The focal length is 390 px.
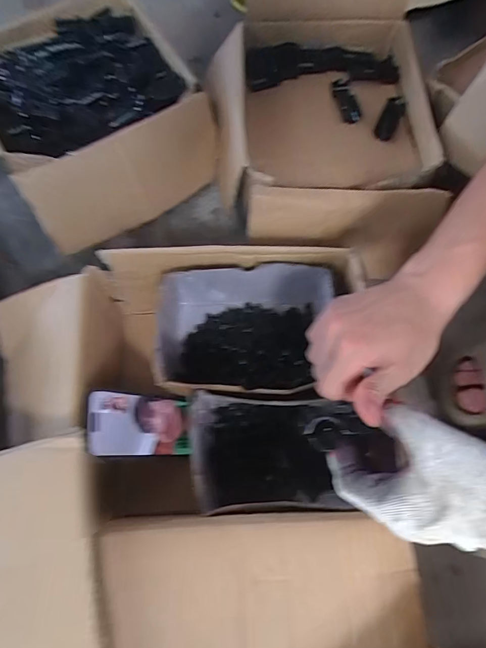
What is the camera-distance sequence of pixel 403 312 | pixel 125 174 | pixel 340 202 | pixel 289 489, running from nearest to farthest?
pixel 403 312 → pixel 289 489 → pixel 340 202 → pixel 125 174

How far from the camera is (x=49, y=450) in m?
0.351

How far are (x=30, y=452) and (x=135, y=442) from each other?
10.6 centimetres

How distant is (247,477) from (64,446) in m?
0.211

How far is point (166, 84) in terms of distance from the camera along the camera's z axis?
0.628 m

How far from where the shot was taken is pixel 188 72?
0.595m

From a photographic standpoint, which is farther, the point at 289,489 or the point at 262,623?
the point at 289,489

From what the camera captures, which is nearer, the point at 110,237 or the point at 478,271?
the point at 478,271

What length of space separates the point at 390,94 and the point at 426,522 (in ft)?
2.128

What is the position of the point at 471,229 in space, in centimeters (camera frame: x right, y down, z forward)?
(19.4, -8.0, 33.3)

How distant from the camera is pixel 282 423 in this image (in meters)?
0.485

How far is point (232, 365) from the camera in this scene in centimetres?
51.2

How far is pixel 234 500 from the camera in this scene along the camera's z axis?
0.452 m

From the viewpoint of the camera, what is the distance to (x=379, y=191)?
1.681 ft

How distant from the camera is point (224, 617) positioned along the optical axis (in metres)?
0.320

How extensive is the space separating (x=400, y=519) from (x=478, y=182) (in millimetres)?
304

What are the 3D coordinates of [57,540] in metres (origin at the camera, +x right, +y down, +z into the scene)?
(-0.152, 0.178, 0.322)

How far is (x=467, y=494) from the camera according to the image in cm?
25.7

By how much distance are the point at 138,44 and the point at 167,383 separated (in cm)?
63.0

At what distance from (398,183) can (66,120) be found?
0.497 metres

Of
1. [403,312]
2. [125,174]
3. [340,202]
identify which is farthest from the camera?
[125,174]

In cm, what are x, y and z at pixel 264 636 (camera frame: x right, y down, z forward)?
(1.8, 25.3, 31.7)

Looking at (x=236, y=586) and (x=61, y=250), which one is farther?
(x=61, y=250)
